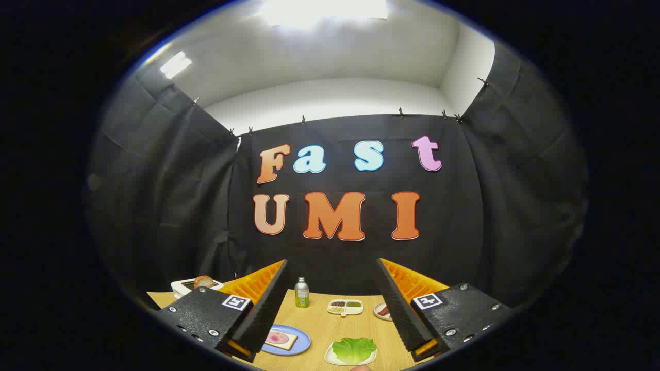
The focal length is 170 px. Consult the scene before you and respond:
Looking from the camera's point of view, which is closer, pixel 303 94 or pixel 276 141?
pixel 276 141

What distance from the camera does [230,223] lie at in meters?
1.175

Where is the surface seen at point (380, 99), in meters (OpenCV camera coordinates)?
(0.609, -1.415, 1.879)

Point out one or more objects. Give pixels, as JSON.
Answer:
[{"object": "tabletop", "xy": [319, 324]}]

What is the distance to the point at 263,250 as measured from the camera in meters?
1.083

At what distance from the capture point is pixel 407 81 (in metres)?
2.007

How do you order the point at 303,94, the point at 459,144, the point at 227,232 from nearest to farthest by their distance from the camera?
the point at 459,144, the point at 227,232, the point at 303,94

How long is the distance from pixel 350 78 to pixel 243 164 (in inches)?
87.83

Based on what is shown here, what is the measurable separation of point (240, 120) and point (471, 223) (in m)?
3.078

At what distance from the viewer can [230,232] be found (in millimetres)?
1152

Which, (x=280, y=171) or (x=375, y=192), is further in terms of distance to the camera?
(x=280, y=171)

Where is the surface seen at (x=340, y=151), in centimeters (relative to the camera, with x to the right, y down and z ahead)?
(4.2, -32.6, 113.9)

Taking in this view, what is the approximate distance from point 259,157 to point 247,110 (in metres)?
1.661

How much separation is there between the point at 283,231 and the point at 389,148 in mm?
956

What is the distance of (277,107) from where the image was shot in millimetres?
2056

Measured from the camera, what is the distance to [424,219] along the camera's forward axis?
35.21 inches

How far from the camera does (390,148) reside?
1070 millimetres

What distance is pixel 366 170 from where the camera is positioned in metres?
1.052
